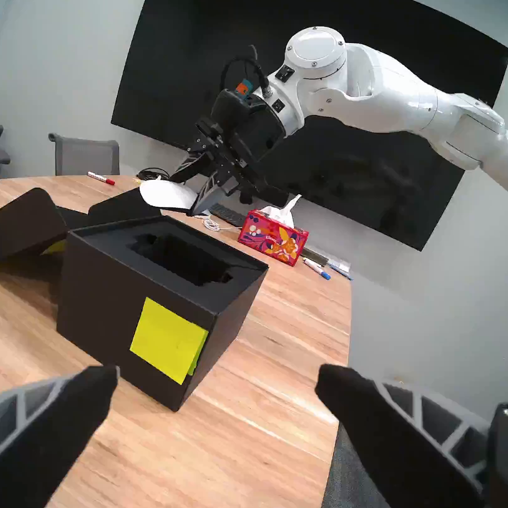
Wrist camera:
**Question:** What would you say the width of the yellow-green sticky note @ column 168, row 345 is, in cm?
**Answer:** 8.3

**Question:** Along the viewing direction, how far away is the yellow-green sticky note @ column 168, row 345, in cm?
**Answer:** 35.4

